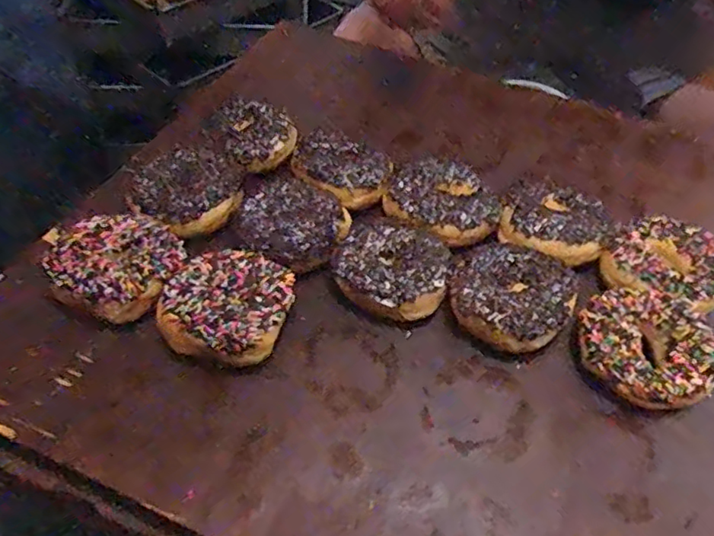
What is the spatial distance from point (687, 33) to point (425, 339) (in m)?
0.69

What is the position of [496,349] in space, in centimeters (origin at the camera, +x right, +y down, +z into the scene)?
(10.2, 6.0, 42.8)

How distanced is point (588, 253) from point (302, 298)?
0.785 ft

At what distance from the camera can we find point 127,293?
0.43 meters

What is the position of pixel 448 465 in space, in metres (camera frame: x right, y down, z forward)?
(0.060, 0.129, 0.383)

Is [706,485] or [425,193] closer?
[706,485]

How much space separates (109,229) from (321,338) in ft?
0.65

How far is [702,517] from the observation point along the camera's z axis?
36.5 centimetres

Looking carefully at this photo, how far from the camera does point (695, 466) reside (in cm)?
38.7

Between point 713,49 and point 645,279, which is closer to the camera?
point 645,279

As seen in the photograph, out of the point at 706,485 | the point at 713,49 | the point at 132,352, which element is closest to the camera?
the point at 706,485

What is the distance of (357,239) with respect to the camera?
0.47 metres

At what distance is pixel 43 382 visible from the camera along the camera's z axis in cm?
42.3

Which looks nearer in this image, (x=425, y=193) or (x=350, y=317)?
(x=350, y=317)

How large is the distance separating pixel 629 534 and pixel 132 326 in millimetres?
370

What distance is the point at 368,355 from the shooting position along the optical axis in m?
0.43

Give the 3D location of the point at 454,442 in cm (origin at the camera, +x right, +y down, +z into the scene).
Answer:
(6.6, 11.7, 39.2)

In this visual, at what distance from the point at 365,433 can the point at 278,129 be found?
12.03 inches

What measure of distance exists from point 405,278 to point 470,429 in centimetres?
11.9

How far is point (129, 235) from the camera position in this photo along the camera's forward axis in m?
0.48

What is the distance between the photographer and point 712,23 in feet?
2.65

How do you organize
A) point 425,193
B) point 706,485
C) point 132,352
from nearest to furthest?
1. point 706,485
2. point 132,352
3. point 425,193

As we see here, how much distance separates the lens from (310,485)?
378 millimetres
